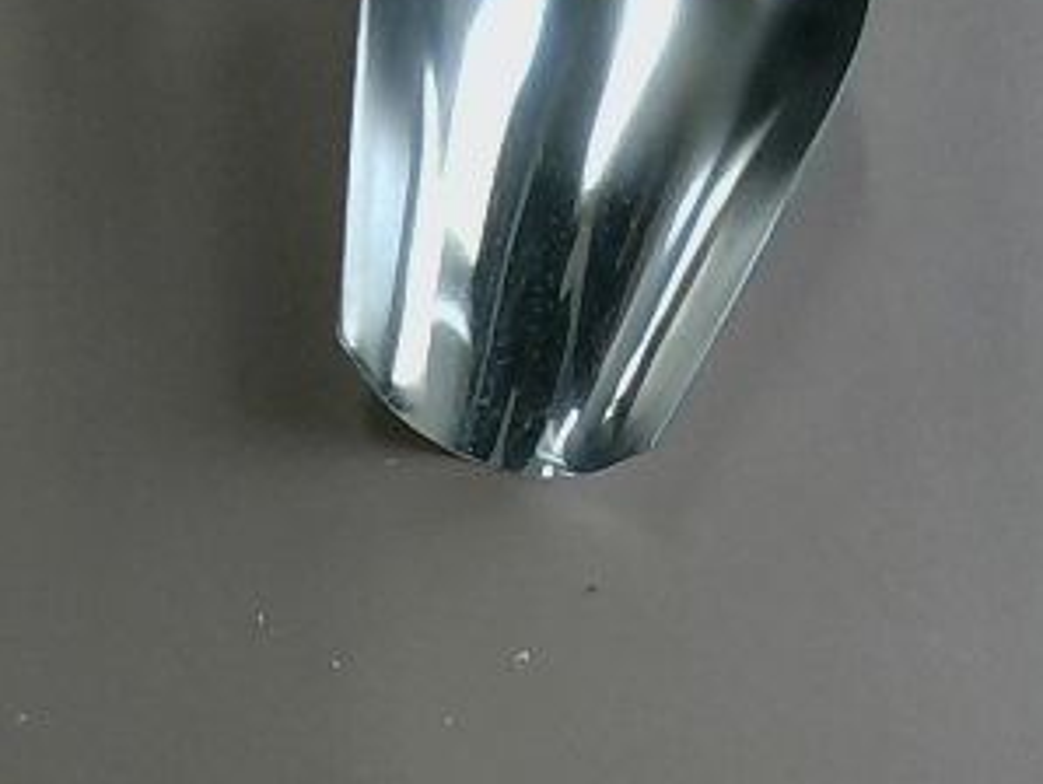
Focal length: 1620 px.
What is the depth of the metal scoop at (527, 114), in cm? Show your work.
Actual size: about 9.3 cm
Edges: (350, 99), (817, 139)
Size in pixels = sqrt((817 - 350)^2 + (139 - 99)^2) = 469 px
Distance = focal length * actual size / size in pixels = 1620 * 9.3 / 469 = 32.1 cm
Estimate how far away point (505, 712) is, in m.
0.34
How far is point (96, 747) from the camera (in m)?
0.34
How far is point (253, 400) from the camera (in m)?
0.34
